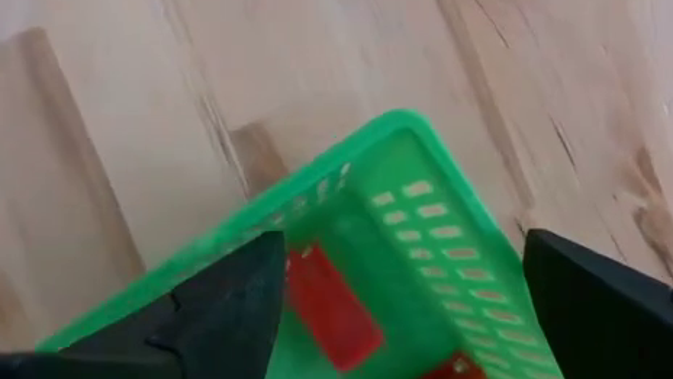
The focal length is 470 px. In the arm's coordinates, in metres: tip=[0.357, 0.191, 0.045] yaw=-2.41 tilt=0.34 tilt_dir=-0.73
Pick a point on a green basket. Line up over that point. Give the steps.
Green basket: at (380, 201)
Where the gripper would land: (409, 225)
Error right in the image ≈ -0.009 m
Error up in the image ≈ 0.008 m
Image right, in the arm's axes = (cos(yaw), sin(yaw)) = (cos(-2.41), sin(-2.41)) = (-0.744, -0.668)
Image up, in the arm's axes = (-sin(yaw), cos(yaw)) = (0.668, -0.744)
Move = error right * image right + error up * image up = -0.009 * (-0.744, -0.668) + 0.008 * (0.668, -0.744) = (0.012, 0.000) m
Goal = tip + move = (0.357, 0.191) + (0.012, 0.000) = (0.369, 0.191) m
Length of the move = sqrt(0.012^2 + 0.000^2) = 0.012 m
Lined up before moving (within 0.02 m)? 0.012 < 0.02, so yes
